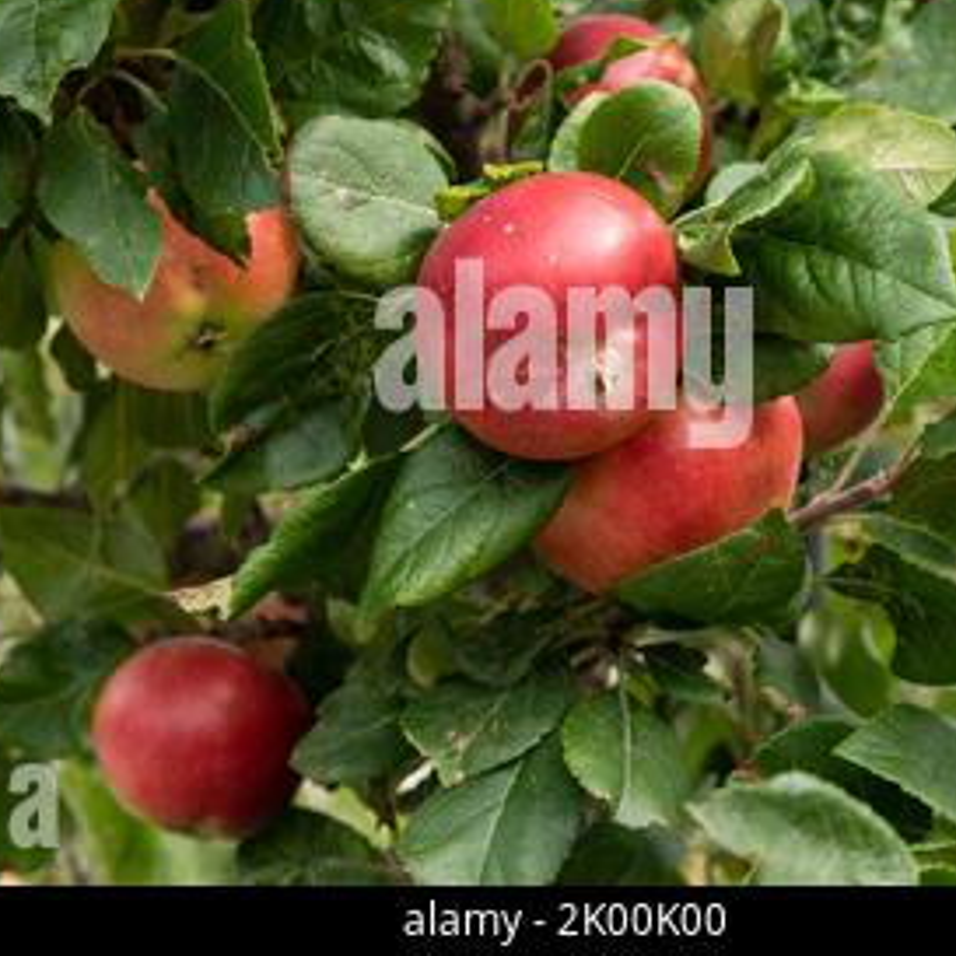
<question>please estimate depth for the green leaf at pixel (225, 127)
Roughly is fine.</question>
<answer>roughly 90 cm</answer>
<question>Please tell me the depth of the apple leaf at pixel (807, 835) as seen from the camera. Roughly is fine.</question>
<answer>roughly 77 cm</answer>
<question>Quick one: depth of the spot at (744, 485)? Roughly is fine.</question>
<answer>roughly 89 cm</answer>
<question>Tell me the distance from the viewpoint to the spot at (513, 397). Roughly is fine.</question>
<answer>roughly 85 cm</answer>
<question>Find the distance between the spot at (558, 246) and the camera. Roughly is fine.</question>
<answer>roughly 83 cm</answer>
